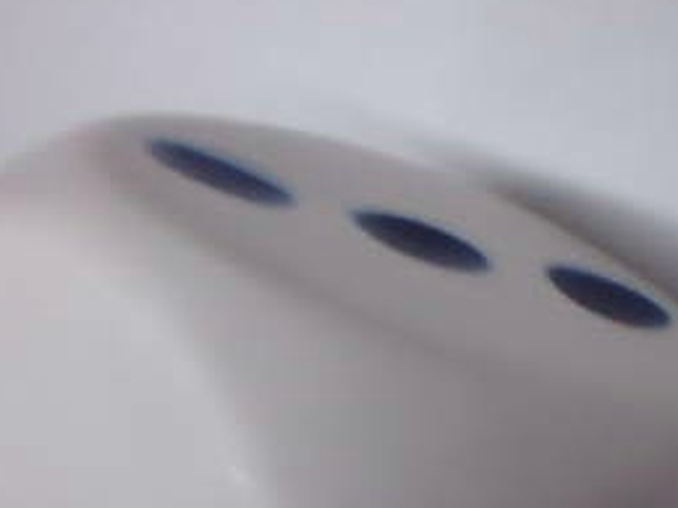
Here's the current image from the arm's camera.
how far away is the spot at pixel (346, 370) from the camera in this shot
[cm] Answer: It's 10.7 cm away.
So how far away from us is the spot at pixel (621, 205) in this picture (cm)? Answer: 17.4 cm, roughly.
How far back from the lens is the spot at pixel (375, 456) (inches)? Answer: I'd estimate 4.1 in.
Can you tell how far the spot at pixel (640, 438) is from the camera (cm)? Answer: 11.8 cm, roughly.
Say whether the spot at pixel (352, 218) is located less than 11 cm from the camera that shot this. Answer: No
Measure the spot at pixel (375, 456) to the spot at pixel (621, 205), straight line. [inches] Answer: 3.3 in or so.
